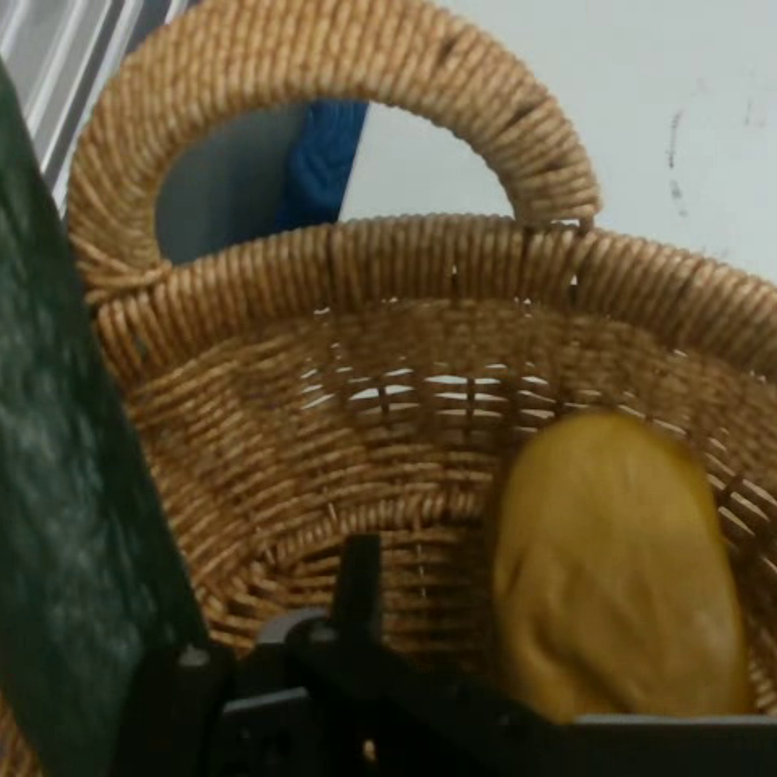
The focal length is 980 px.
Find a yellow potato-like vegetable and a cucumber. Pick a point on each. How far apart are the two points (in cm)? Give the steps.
Yellow potato-like vegetable: pixel (617, 567), depth ≈ 18.3 cm
Cucumber: pixel (12, 486), depth ≈ 16.6 cm
Gap in the image plane ≈ 10.7 cm
Depth gap = 18.3 − 16.6 = 1.7 cm
Straight-line distance = √(gap in the image plane² + depth gap²) = √(10.7² + 1.7²) = 10.8 cm
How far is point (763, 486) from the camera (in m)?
0.214
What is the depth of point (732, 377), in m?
0.205
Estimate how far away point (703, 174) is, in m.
0.308
